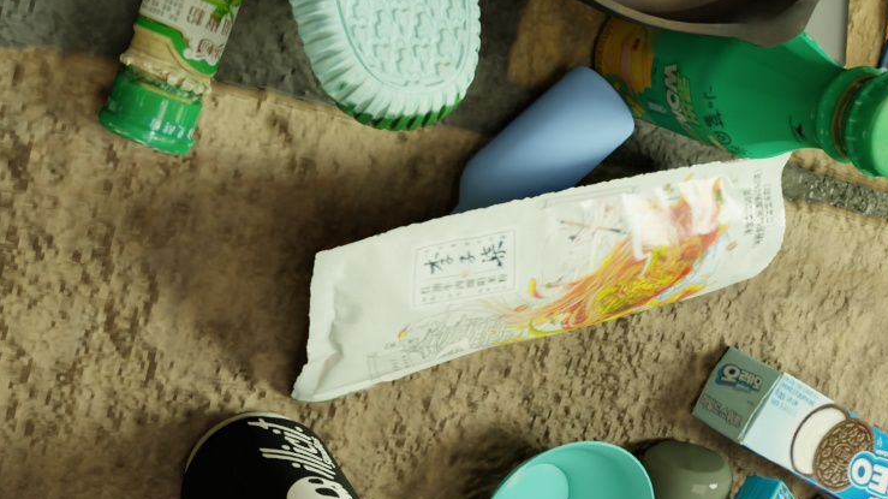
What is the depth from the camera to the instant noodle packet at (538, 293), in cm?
58.6
